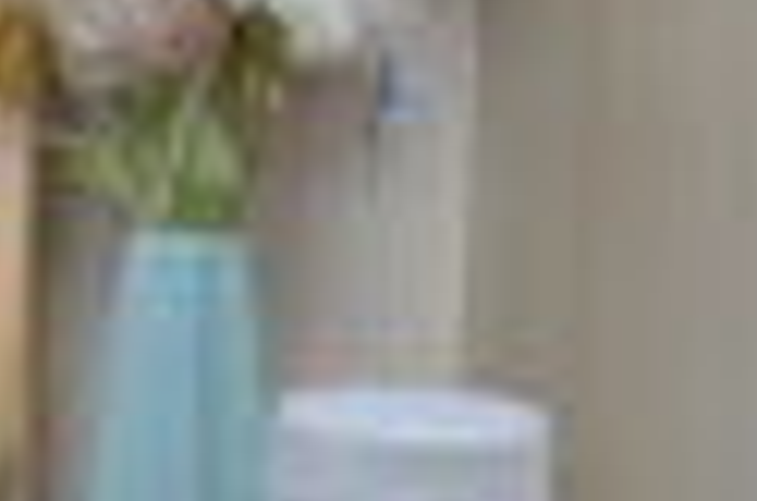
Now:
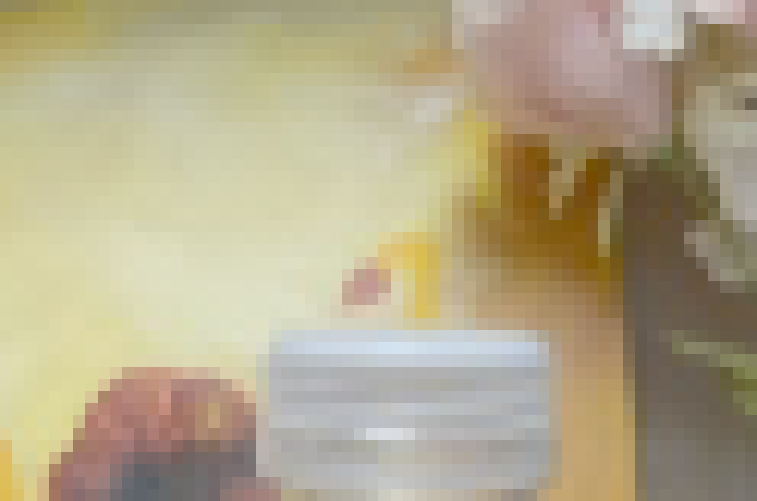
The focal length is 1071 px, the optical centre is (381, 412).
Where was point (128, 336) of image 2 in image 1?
out of view
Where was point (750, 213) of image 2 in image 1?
[75, 42]
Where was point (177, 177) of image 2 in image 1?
out of view
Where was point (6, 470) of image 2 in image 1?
out of view
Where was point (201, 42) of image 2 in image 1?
out of view
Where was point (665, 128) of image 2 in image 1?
out of view
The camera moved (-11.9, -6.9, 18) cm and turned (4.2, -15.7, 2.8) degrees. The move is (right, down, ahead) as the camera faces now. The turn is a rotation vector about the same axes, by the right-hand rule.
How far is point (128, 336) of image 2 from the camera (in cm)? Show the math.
In image 1: out of view, so can't triangulate
Estimated depth ≈ 37.2 cm
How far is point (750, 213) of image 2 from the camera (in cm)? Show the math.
In image 1: (75, 42)
Lens distortion: too large to triangulate
Estimated depth ≈ 28.6 cm
